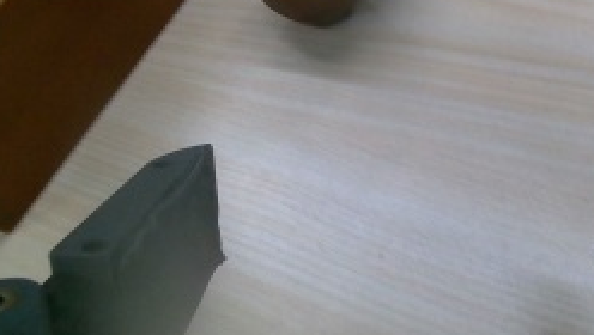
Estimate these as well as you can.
The segment joining the surface at (283, 13) and the surface at (554, 190) has a length of ten centimetres.
From where the picture was taken, the surface at (77, 293) is about seven centimetres away.
The distance between the lens and the surface at (312, 283) is fourteen centimetres.
The distance between the lens and the surface at (130, 29) is nineteen centimetres.
Seen from the camera, the surface at (283, 13) lies at a depth of seventeen centimetres.
The front-to-back separation from the surface at (554, 190) back to the surface at (161, 17) is six centimetres.
